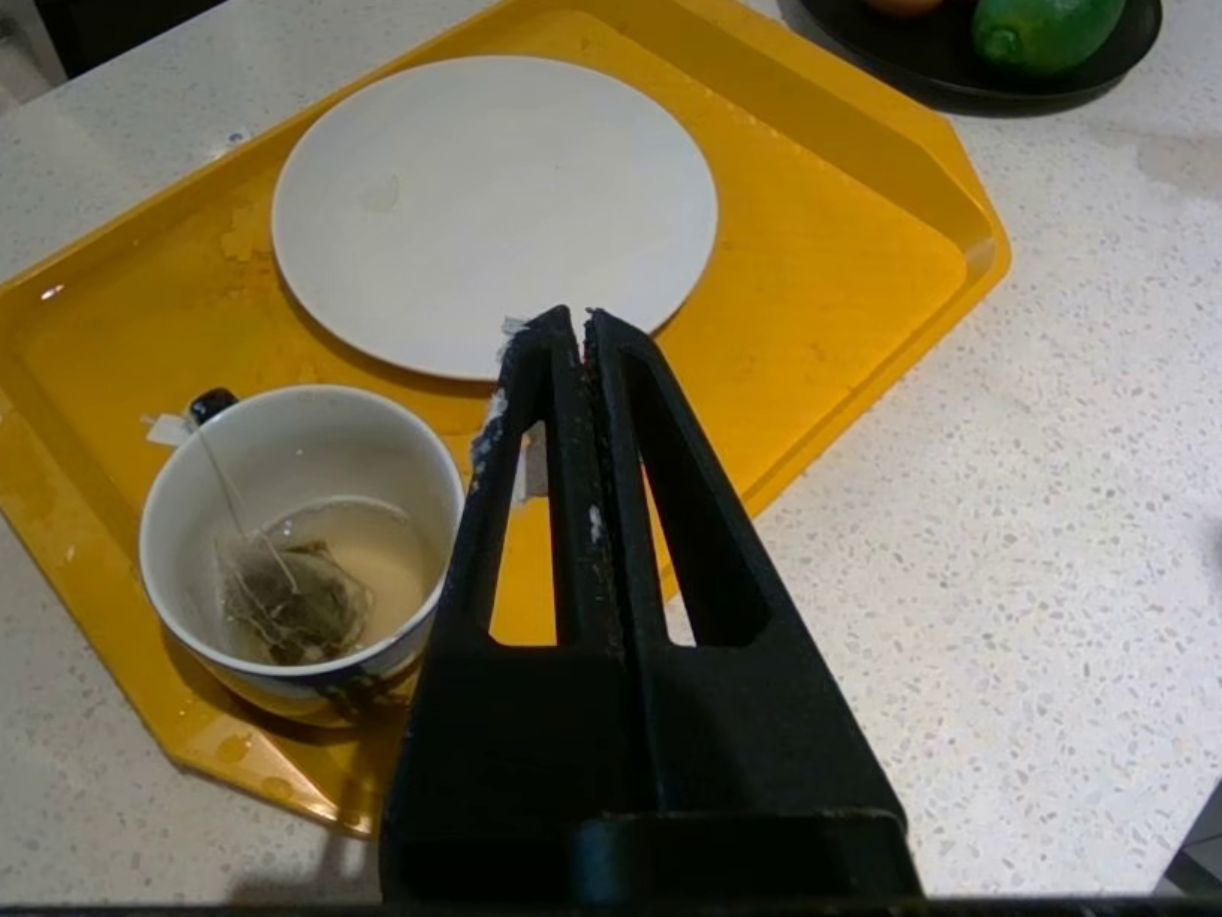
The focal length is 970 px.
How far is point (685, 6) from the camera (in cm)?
52.3
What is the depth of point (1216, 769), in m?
0.328
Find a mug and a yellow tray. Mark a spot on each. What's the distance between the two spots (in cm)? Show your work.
Mug: at (312, 442), depth ≈ 30.6 cm
Yellow tray: at (152, 315), depth ≈ 43.7 cm
Difference across the image ≈ 11.0 cm
Depth difference = 43.7 - 30.6 = 13.1 cm
Total distance = sqrt(difference across the image^2 + depth difference^2) = sqrt(11.0^2 + 13.1^2) = 17.1 cm
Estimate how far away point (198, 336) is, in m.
0.430
